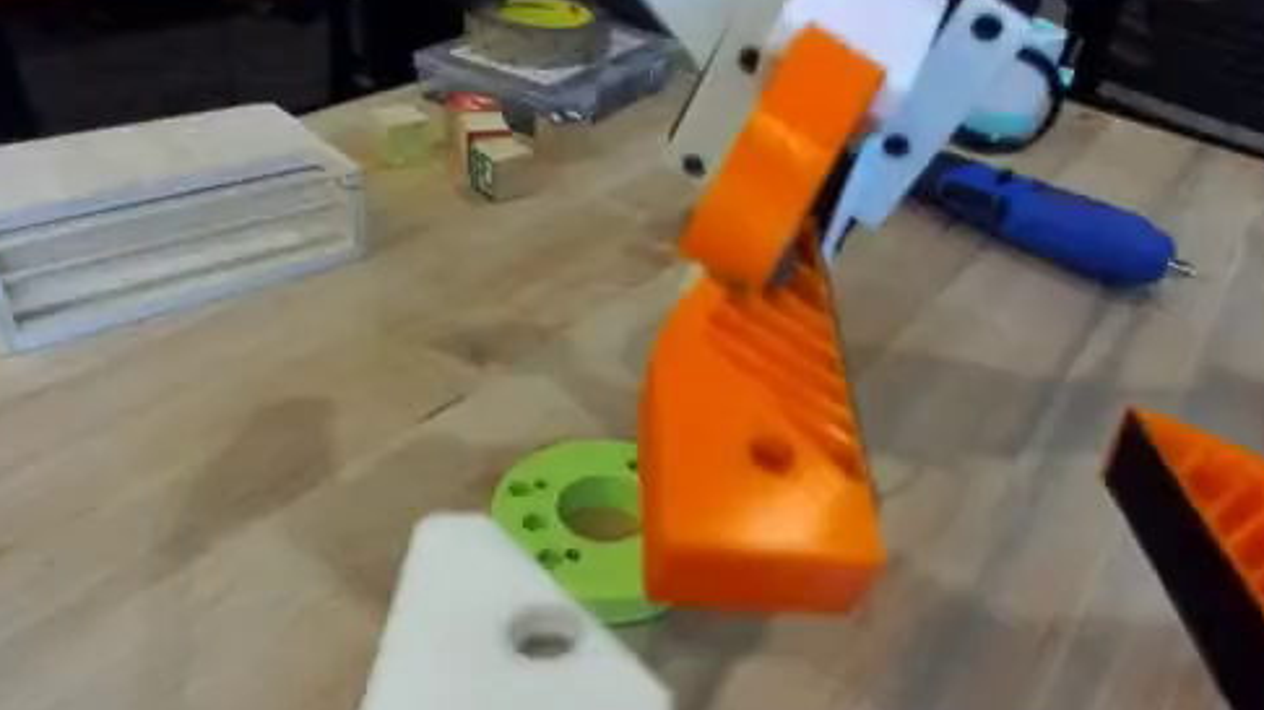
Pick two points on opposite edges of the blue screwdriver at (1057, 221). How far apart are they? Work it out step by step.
True span ≈ 4.2 cm
Endpoints: (1046, 258), (1067, 194)
Apparent span = √((1067 - 1046)² + (258 - 194)²) = 67 px
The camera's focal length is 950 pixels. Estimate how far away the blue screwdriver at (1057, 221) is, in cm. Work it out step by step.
Depth = focal length × true span / apparent span = 950 × 4.2 / 67 = 59.6 cm
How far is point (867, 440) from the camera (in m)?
0.458
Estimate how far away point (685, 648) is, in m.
0.347
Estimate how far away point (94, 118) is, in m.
2.559
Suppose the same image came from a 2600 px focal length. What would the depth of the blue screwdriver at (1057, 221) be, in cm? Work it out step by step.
Depth = focal length × true span / apparent span = 2600 × 4.2 / 67 = 163.0 cm
